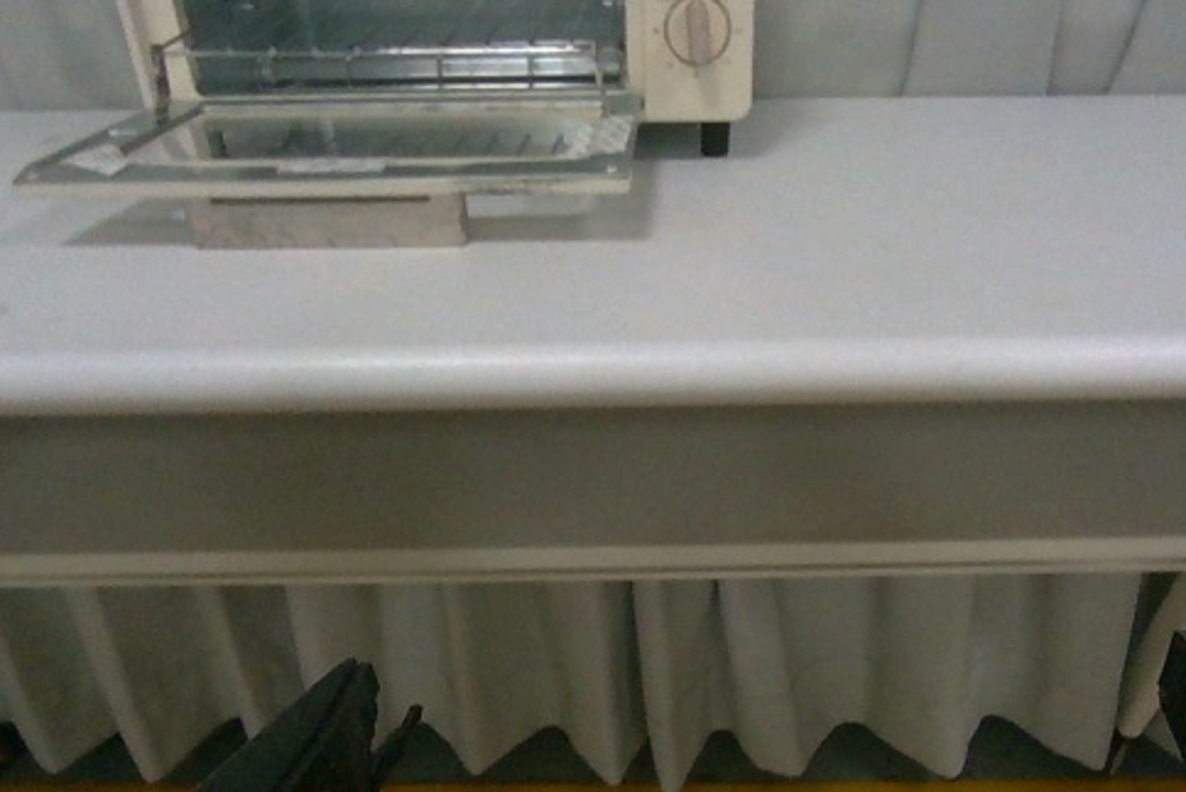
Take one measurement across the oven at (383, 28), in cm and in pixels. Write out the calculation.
Physical size ≈ 35.0 cm
Edges: (126, 28), (751, 28)
Apparent size = 751 − 126 = 625 px
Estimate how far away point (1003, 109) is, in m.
0.741
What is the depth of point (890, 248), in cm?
46.8
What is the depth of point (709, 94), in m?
0.549
